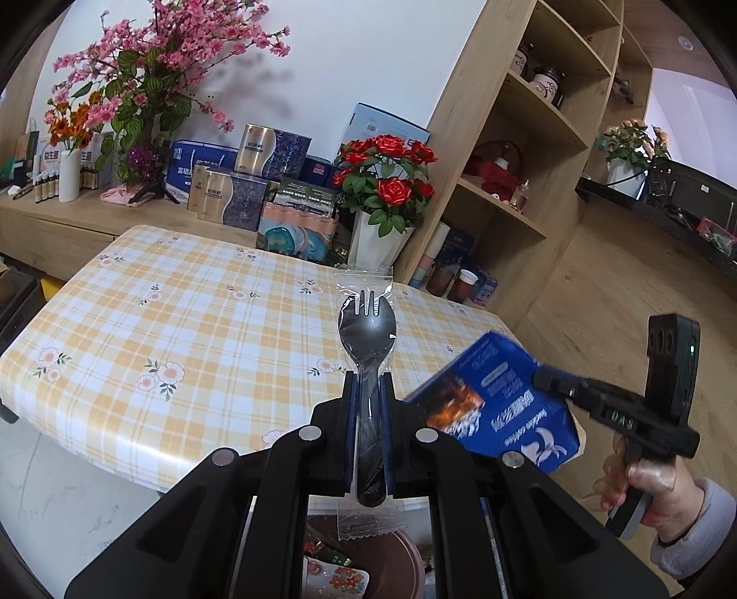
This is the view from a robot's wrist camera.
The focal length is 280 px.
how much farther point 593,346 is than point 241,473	0.61 metres
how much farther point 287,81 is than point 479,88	0.15 metres
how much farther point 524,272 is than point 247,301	0.39 metres
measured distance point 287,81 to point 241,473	1.10 metres
